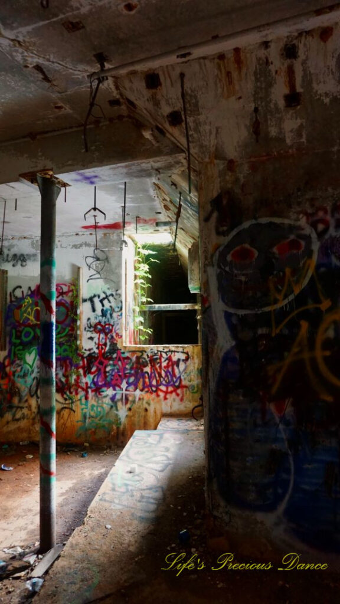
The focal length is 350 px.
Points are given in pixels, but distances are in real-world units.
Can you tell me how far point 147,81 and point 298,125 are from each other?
3.92 feet

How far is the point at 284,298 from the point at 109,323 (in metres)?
4.94

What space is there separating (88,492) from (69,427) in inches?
77.1

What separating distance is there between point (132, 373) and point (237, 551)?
178 inches

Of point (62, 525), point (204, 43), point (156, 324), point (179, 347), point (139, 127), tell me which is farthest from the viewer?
point (156, 324)

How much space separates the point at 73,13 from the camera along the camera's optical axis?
2.17m

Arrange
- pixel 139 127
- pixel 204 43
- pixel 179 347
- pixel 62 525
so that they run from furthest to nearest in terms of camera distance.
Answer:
pixel 179 347 → pixel 62 525 → pixel 139 127 → pixel 204 43

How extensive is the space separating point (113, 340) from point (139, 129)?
4.42 metres

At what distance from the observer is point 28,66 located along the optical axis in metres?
2.67

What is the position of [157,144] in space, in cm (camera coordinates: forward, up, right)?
(338, 154, -12)

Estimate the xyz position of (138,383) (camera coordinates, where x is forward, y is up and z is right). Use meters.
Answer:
(6.84, -1.60, -0.62)

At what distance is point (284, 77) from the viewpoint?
2449 millimetres

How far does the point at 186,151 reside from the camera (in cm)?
278

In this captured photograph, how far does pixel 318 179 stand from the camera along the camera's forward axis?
250 centimetres

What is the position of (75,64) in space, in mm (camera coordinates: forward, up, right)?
(2643, 1813, -723)

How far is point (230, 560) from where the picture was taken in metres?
2.48

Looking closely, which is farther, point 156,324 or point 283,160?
point 156,324

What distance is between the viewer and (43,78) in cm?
283

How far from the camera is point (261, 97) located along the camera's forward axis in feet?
8.27

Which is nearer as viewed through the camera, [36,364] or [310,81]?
[310,81]

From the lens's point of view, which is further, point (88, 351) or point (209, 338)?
point (88, 351)

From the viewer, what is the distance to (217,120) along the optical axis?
104 inches

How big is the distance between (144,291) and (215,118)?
581 centimetres
